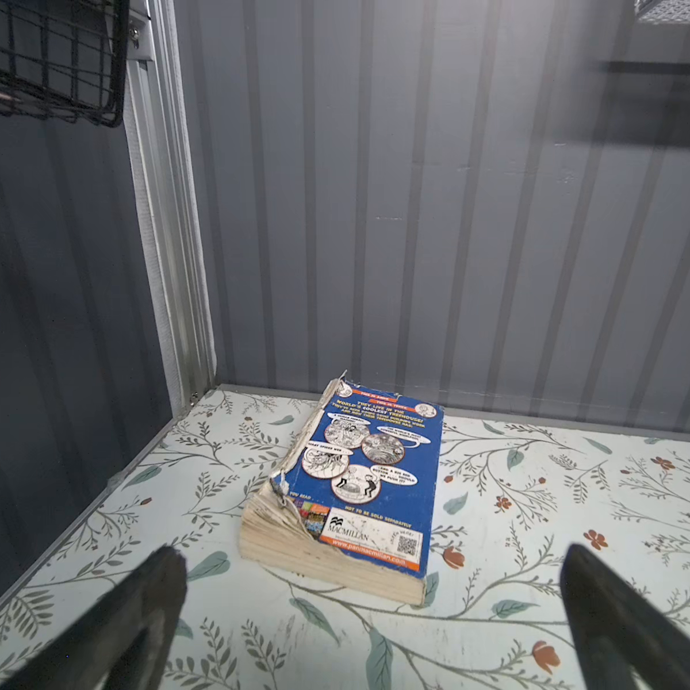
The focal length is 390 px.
I need the approach-axis distance from the fingertips to the book at (340, 513). Give it in cm. No need to be exact.
13 centimeters
Estimate how far the book at (340, 513) sits to the left or right of the gripper tips. Give it in cm. No need to be exact.
left: 2 centimeters
